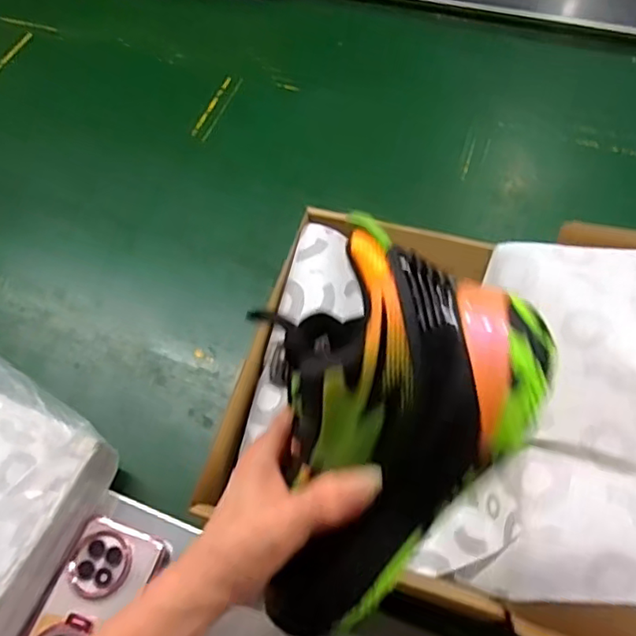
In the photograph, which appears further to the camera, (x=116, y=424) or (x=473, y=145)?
(x=473, y=145)

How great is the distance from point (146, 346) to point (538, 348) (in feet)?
1.56

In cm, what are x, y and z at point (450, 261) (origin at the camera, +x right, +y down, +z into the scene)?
(12.4, -5.4, 54.9)

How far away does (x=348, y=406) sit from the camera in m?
0.29

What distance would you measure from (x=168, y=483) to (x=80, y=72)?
656mm

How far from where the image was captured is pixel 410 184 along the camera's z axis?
0.73 meters

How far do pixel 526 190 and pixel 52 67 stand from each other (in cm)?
73.4

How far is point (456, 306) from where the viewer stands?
271 mm

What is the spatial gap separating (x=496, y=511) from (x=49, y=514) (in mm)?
359

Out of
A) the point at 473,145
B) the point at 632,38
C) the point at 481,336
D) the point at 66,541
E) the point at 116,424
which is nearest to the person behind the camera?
the point at 481,336

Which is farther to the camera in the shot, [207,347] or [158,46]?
[158,46]

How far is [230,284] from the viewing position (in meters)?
0.69

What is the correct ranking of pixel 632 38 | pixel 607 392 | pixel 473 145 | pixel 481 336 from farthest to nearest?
pixel 632 38 > pixel 473 145 > pixel 607 392 > pixel 481 336

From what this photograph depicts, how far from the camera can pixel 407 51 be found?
844mm

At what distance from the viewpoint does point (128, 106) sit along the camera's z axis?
83.5 centimetres

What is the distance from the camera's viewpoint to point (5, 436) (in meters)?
0.53

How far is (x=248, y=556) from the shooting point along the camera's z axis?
0.32m

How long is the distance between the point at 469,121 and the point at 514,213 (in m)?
0.15

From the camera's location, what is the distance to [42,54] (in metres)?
0.91

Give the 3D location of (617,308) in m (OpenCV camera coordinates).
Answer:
(0.233, -0.008, 0.464)

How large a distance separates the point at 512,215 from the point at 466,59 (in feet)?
0.89

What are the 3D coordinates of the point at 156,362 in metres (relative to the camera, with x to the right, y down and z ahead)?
(-0.174, 0.046, 0.633)
